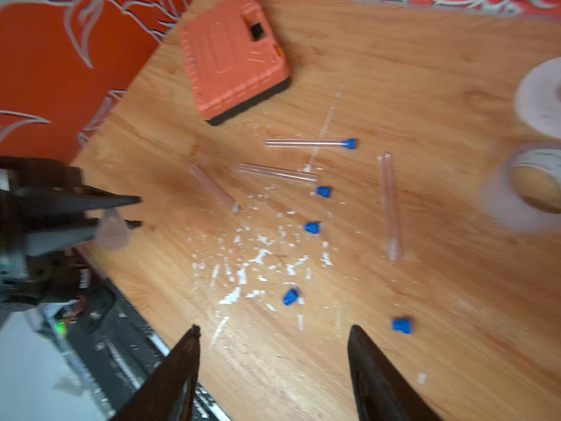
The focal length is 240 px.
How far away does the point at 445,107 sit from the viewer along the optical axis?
37.3cm

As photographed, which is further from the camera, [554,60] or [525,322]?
[554,60]

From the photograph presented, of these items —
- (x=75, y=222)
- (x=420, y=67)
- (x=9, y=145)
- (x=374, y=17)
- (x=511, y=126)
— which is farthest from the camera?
(x=9, y=145)

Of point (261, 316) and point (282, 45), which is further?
point (282, 45)

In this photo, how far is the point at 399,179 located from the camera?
0.357 meters

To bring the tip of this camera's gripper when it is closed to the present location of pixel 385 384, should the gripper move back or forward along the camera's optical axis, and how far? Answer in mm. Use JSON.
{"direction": "back", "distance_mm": 28}

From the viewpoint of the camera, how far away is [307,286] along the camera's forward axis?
1.131 ft

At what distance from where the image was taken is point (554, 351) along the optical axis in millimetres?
261

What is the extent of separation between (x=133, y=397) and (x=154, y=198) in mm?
471

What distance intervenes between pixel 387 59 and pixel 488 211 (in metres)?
0.292

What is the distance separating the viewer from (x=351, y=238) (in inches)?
13.71

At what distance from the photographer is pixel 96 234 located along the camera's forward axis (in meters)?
0.206

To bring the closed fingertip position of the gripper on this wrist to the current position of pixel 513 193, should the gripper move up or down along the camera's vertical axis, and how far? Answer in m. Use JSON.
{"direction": "up", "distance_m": 0.067}

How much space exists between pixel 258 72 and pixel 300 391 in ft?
1.561

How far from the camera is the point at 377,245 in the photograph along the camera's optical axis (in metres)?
0.337

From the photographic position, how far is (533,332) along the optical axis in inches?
10.59

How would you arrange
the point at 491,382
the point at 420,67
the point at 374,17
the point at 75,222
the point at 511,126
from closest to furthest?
the point at 75,222, the point at 491,382, the point at 511,126, the point at 420,67, the point at 374,17

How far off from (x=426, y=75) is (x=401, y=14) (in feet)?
0.497

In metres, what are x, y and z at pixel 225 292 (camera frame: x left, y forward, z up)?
(0.088, 0.374, -0.121)

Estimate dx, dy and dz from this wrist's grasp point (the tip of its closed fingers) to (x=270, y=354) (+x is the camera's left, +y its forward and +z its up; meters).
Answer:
(0.012, 0.233, -0.137)

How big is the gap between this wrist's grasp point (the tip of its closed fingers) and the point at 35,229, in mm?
212

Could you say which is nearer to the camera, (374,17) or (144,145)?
(374,17)

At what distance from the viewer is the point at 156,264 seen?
424 mm

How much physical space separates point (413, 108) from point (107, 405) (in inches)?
25.75

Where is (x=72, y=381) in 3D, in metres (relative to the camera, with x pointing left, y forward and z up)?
(0.348, 0.392, -0.267)

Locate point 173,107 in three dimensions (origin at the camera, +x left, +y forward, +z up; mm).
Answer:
(254, 545, 226)

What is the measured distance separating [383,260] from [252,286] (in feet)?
0.632
